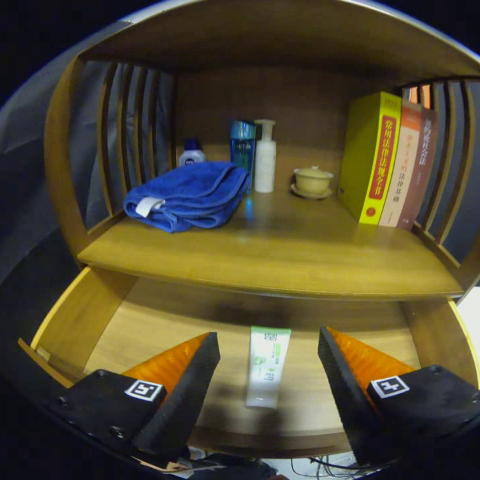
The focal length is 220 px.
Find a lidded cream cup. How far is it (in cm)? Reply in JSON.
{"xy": [313, 183], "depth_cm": 44.2}
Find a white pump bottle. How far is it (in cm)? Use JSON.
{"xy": [265, 157], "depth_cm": 45.0}
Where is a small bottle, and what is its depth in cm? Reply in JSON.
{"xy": [191, 155], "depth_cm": 45.4}
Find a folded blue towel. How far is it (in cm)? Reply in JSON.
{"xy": [190, 195], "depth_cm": 29.8}
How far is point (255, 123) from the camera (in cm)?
40.8
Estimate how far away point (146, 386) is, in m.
0.062
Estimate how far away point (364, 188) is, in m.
0.366
